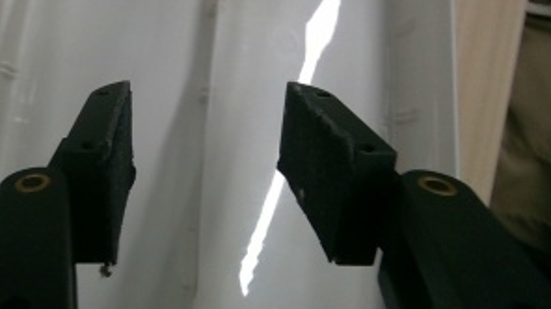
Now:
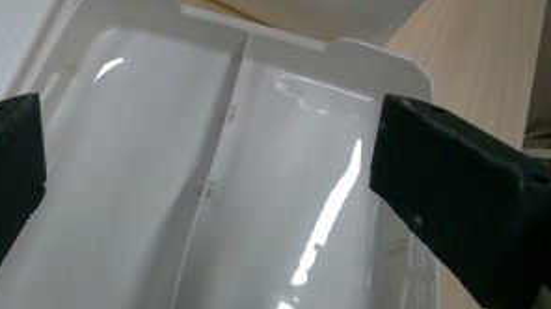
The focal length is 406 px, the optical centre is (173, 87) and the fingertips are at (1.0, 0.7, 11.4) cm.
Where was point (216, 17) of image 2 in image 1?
out of view
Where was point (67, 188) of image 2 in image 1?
[58, 120]
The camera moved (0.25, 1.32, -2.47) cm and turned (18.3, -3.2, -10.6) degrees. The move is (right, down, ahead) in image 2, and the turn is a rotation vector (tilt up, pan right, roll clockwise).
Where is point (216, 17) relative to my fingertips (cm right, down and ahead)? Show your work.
In image 1: out of view, so can't triangulate
Depth ≈ 20.6 cm
Right of the camera = (x - centre x) · depth / focal length = (216 - 173) · 20.6 / 406 = 2.2 cm
Down from the camera = (y - centre y) · depth / focal length = (17 - 87) · 20.6 / 406 = -3.6 cm
Offset = (right, down, depth) - fingertips = (2.2, -3.6, 20.6) - (1.0, 0.7, 11.4) = (1.2, -4.3, 9.2) cm
Between the fingers? no
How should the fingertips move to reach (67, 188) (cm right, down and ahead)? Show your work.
In image 1: (58, 120)
Lens distortion: small
Without the rotation = (58, 120) rotated by (-18.3, 3.2, 10.6) degrees = (58, 235)
Parallax in y = 235 - 188 = 47 px
Pixels from centre = 235 - 87 = 148 px
Depth = (focal length · move down - pixels from centre · move ahead) / parallax = (406 · 1.32 - 148 · (-2.47)) / 47 = (535.92 - (-365.56)) / 47 = 901.48 / 47 = 19.2 cm
Right of the camera = (x - centre x) · depth / focal length = (67 - 173) · 19.2 / 406 = -5.0 cm
Down from the camera = (y - centre y) · depth / focal length = (188 - 87) · 19.2 / 406 = 4.8 cm
Offset = (right, down, depth) - fingertips = (-5.0, 4.8, 19.2) - (1.0, 0.7, 11.4) = (-6.0, 4.1, 7.8) cm
Between the fingers? no
